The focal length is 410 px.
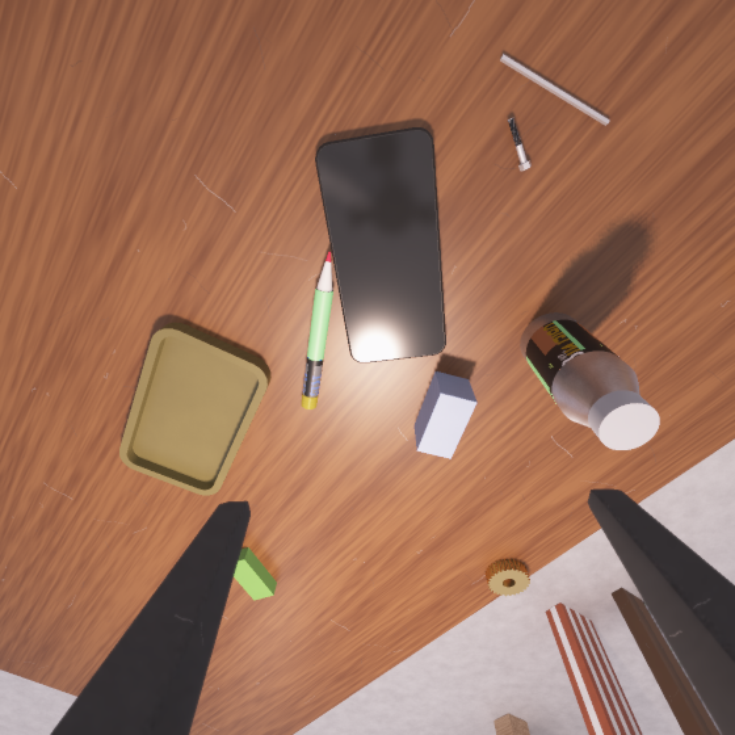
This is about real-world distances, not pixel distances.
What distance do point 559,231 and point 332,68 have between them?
17.6cm

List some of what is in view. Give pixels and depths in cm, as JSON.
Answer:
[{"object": "bottle", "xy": [588, 381], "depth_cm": 23.0}, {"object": "block", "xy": [444, 415], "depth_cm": 30.7}, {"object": "phone", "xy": [385, 242], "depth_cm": 27.7}, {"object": "tray", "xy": [192, 408], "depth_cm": 35.1}, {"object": "gear", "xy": [507, 576], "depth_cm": 42.2}, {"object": "marker", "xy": [318, 336], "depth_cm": 30.5}]

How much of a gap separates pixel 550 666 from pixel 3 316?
2.253 meters

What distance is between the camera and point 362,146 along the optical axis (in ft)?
0.823

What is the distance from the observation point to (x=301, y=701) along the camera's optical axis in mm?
578

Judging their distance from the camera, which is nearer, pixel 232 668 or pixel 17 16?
pixel 17 16

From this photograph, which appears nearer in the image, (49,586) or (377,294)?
(377,294)

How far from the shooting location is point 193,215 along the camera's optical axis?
28.1 centimetres

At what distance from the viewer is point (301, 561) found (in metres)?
0.441

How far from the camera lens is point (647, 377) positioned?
326 millimetres

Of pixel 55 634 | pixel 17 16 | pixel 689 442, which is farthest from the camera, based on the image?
pixel 55 634

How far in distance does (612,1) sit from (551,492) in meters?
0.358

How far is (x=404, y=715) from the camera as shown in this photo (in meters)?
2.019

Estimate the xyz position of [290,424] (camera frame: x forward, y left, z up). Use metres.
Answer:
(0.359, 0.067, -0.050)

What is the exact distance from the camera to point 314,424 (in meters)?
0.358

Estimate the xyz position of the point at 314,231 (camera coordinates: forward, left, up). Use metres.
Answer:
(0.283, 0.037, 0.094)

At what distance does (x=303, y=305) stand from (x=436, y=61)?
17.3cm

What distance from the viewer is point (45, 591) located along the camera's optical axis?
48.1 centimetres
